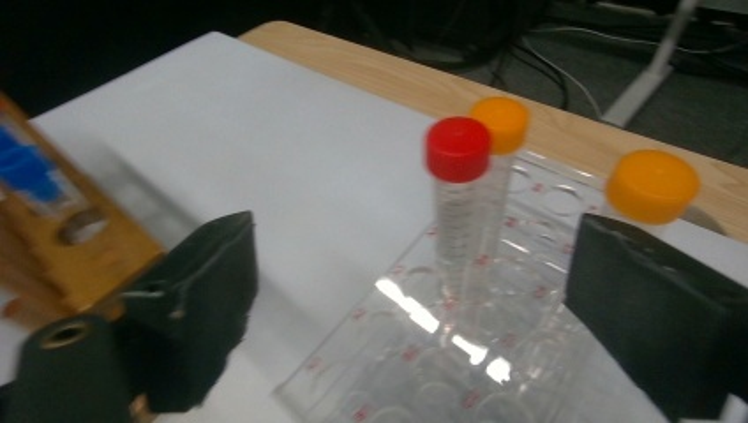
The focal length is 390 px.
Which side of the blue cap @ (23, 164), right or left from the camera's view, is farther from the red cap @ (457, 136) for a hand to reach in?
Left
Which way does the blue cap @ (23, 164) slide in the picture if it's pulled toward the red cap @ (457, 136), left or right?
Right
